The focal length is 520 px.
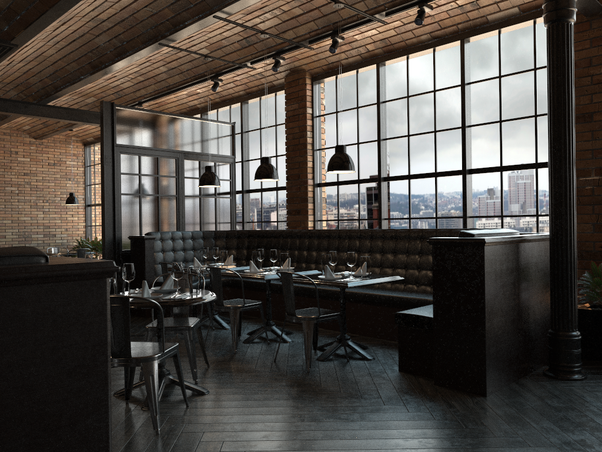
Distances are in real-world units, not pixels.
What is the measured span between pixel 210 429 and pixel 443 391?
1768 millimetres

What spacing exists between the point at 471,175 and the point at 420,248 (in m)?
1.09

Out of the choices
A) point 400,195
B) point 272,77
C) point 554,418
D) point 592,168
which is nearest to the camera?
point 554,418

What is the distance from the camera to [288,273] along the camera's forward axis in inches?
182

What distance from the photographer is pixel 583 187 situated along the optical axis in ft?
16.9

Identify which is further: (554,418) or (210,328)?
(210,328)

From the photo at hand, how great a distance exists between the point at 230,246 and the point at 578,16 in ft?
17.8

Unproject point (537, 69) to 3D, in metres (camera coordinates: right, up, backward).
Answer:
(2.55, 1.69, -5.61)

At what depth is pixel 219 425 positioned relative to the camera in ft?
10.9

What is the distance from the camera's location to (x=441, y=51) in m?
6.43

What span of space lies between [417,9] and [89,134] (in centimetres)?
974

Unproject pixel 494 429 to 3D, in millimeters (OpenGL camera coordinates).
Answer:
(1184, -1245, -3185)

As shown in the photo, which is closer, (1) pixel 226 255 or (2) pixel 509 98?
(2) pixel 509 98

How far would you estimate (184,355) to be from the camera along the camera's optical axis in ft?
16.9

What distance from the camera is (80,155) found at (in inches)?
539

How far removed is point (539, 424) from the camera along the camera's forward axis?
327 centimetres

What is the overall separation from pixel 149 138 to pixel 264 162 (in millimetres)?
2950

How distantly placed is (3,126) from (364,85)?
902 cm

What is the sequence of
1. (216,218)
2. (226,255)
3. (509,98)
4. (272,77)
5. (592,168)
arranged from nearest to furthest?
(592,168), (509,98), (226,255), (272,77), (216,218)

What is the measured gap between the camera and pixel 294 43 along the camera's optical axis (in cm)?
624

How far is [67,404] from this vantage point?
1693mm

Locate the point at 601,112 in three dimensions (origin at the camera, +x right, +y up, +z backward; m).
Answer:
(2.89, 1.09, -5.00)

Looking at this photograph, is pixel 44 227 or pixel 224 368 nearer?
pixel 224 368
